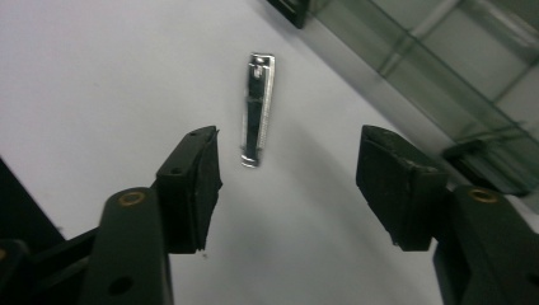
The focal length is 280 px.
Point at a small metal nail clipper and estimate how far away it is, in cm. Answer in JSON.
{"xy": [257, 111], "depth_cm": 13.6}
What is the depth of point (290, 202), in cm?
13.8
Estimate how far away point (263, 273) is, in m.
0.14
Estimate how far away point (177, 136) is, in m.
0.15
